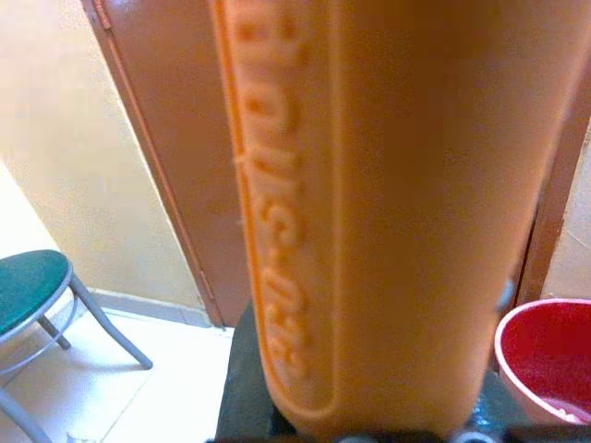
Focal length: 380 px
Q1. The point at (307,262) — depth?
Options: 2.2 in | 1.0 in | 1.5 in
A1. 2.2 in

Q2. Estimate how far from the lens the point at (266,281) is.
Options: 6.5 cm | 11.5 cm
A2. 6.5 cm

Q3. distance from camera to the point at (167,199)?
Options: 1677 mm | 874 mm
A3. 874 mm

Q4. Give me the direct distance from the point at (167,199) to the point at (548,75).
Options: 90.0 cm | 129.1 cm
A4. 90.0 cm

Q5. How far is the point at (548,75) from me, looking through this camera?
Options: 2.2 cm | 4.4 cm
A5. 4.4 cm

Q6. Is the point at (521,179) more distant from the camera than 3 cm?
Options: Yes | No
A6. Yes

